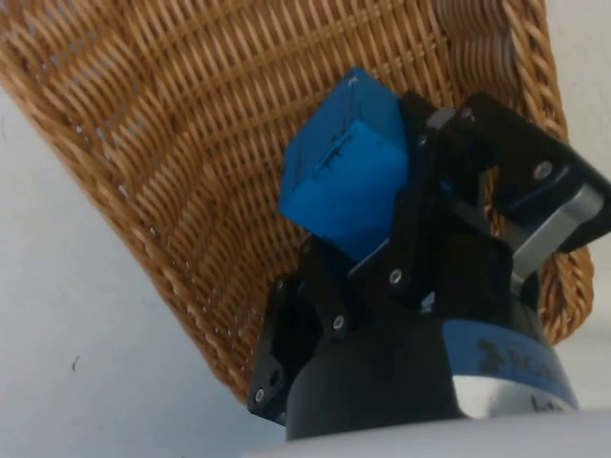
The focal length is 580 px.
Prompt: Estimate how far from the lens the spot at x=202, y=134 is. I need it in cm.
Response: That's 28.2cm.

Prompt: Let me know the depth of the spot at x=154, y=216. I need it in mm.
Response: Depth: 263mm.

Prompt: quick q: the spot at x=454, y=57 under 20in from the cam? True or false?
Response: true

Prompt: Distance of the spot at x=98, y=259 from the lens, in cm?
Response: It's 34.2cm away.

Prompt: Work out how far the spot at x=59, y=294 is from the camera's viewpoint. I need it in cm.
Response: Approximately 35.8cm.

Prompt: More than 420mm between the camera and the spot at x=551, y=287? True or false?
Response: false

